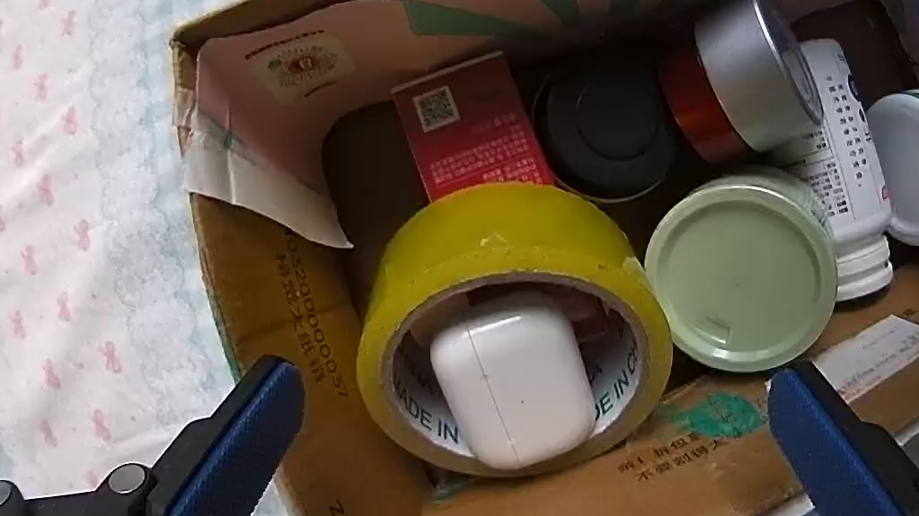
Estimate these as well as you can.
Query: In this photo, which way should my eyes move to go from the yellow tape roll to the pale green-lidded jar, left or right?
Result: Right.
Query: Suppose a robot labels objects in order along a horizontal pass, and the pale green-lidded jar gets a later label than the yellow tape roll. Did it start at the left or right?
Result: Left.
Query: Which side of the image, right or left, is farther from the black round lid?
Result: Left.
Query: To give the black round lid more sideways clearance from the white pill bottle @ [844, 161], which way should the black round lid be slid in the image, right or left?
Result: Left.
